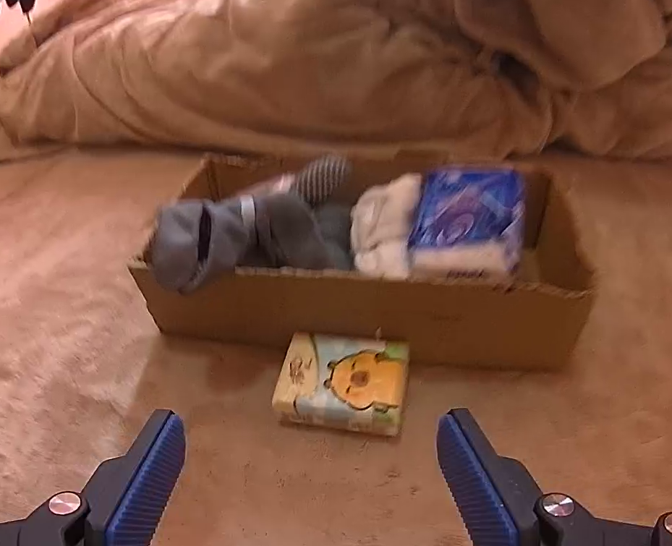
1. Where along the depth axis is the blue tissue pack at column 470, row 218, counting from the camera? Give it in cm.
22.3 centimetres
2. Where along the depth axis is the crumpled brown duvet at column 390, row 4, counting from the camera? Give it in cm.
38.9 centimetres
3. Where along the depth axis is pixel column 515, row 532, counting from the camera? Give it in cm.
6.8 centimetres
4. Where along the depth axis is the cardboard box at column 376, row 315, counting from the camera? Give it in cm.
22.2 centimetres
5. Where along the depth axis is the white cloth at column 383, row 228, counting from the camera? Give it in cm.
25.0 centimetres
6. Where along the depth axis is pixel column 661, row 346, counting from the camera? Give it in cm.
23.0 centimetres
